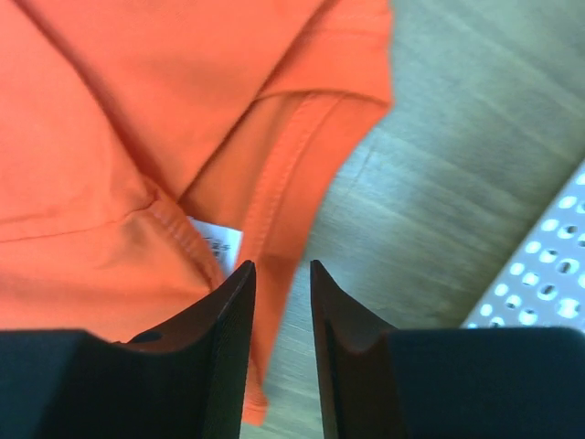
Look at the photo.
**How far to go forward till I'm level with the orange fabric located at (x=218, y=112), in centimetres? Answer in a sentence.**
Projected onto the approach axis, the distance from the fingertips to the orange fabric located at (x=218, y=112) comes to 4.9 centimetres.

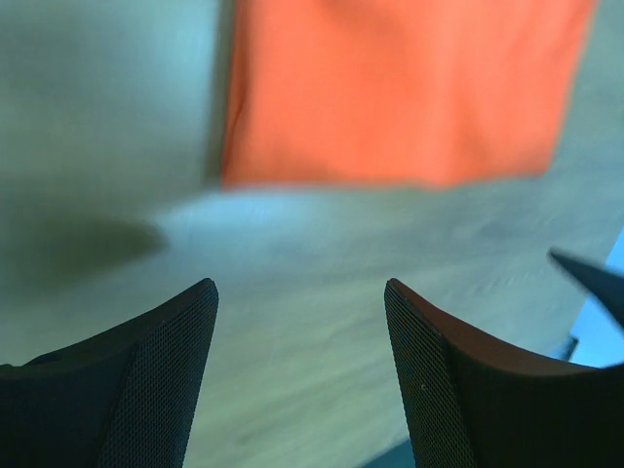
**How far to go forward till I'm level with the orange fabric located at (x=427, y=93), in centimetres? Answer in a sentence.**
Projected onto the approach axis, the distance from the fingertips to the orange fabric located at (x=427, y=93) comes to 11.4 centimetres.

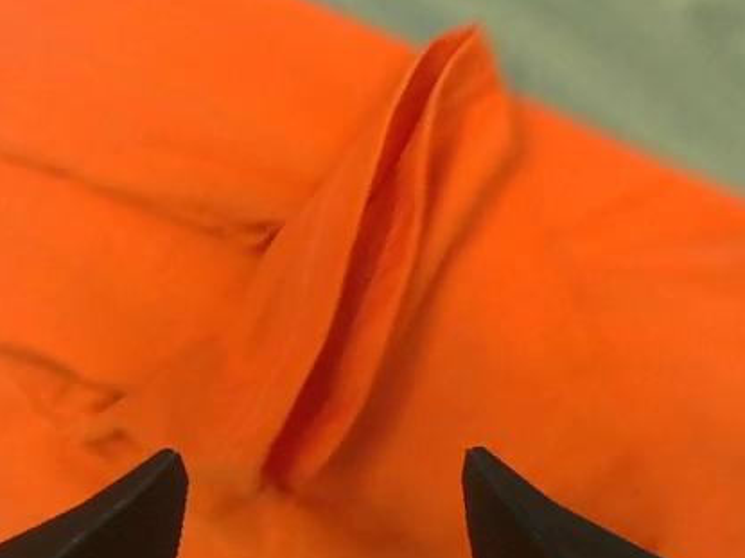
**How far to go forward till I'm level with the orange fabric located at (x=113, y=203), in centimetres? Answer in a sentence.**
Projected onto the approach axis, the distance from the fingertips to the orange fabric located at (x=113, y=203) comes to 11.7 centimetres.

